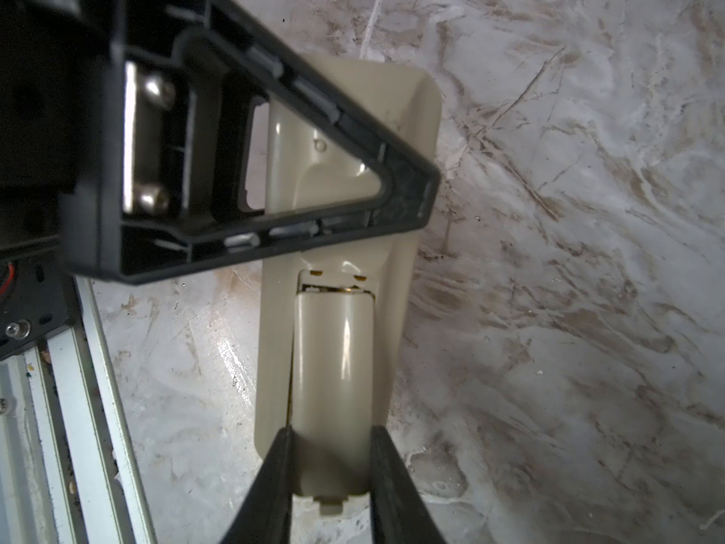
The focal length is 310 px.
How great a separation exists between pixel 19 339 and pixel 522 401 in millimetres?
352

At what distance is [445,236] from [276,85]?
181 millimetres

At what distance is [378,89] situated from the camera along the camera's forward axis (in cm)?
8.0

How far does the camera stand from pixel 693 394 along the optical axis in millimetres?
210

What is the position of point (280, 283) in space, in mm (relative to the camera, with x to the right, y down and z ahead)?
(-25, 3, 90)

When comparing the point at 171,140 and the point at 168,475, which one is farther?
the point at 168,475

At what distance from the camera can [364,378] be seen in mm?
88

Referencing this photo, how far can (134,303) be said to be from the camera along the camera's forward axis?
21.4 centimetres

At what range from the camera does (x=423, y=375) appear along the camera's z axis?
208 millimetres

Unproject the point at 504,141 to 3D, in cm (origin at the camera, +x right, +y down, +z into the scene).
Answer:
(10.6, -9.3, 24.4)

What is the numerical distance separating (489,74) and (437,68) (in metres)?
0.041

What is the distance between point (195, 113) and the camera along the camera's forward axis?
66 millimetres

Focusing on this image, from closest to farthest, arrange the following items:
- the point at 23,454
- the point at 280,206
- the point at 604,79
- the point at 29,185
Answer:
the point at 29,185, the point at 280,206, the point at 23,454, the point at 604,79

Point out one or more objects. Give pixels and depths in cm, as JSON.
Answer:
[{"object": "remote control", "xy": [391, 330], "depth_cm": 9.6}, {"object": "battery cover", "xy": [335, 376], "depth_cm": 8.7}]

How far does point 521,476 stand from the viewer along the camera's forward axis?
0.197m

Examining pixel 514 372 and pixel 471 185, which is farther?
pixel 471 185

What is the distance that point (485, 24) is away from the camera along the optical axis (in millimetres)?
267

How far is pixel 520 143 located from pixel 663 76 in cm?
12.1
